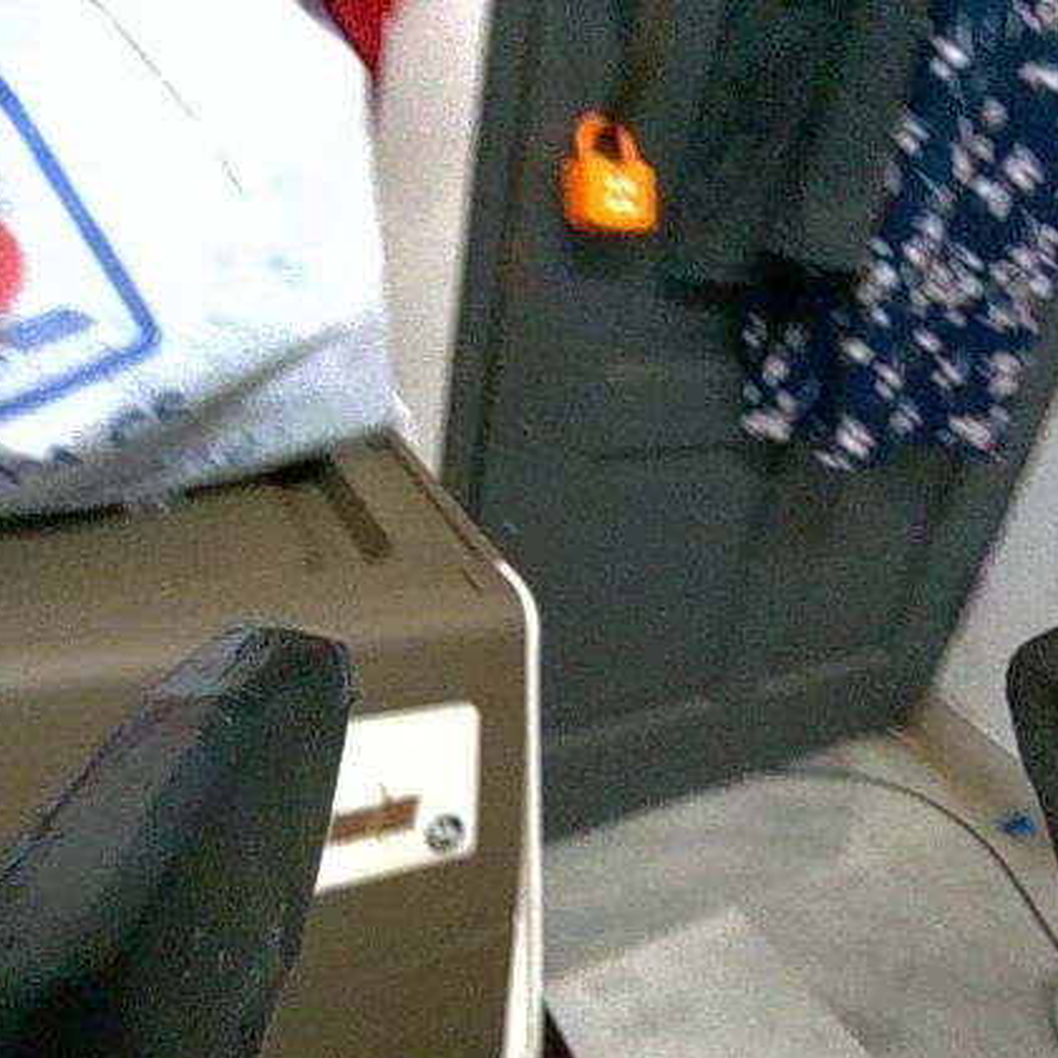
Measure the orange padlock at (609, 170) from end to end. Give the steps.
Real size ≈ 7.8 cm
Edge pixels: (609, 119), (609, 233)
Size in the image = 233 − 119 = 114 px
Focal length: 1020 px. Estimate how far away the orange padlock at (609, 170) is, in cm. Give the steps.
Depth = focal length × real size / size in the image = 1020 × 7.8 / 114 = 69.8 cm
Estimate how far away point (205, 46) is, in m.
0.314
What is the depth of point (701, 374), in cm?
91.4
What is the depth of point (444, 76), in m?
0.660
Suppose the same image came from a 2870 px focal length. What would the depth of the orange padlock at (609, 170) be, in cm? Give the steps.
Depth = focal length × real size / size in the image = 2870 × 7.8 / 114 = 196.4 cm
